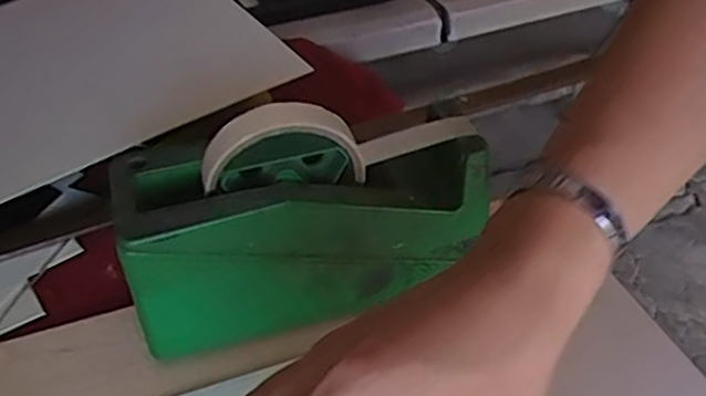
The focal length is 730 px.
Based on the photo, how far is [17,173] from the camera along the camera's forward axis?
943 mm

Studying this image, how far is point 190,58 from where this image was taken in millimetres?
902

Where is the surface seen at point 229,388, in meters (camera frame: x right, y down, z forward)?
(-0.066, 0.101, 0.385)

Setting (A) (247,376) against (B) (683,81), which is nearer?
(B) (683,81)

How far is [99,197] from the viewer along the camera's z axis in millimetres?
503

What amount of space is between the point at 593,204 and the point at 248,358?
209 millimetres

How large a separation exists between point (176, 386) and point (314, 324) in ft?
0.265

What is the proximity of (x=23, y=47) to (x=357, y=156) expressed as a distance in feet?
1.792

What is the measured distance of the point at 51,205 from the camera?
0.498 metres

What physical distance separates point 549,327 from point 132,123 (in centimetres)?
80.8

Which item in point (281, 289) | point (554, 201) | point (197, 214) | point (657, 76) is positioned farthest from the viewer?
point (281, 289)

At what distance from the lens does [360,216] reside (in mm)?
375

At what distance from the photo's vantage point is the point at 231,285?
376 millimetres

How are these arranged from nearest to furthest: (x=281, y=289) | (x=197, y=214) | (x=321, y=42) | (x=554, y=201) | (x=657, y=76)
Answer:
(x=554, y=201), (x=657, y=76), (x=197, y=214), (x=281, y=289), (x=321, y=42)

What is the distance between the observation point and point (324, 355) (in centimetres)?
26.1

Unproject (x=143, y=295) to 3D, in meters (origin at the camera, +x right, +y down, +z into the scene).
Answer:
(-0.104, 0.049, 0.360)

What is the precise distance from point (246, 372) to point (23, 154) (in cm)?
66.8

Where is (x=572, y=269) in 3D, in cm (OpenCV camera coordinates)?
(8.1, 2.6, 26.8)

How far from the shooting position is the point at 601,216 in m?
0.278

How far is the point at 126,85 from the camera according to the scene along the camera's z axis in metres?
0.904

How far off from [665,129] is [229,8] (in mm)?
689

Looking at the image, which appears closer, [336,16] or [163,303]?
[163,303]

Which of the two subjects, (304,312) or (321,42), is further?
(321,42)
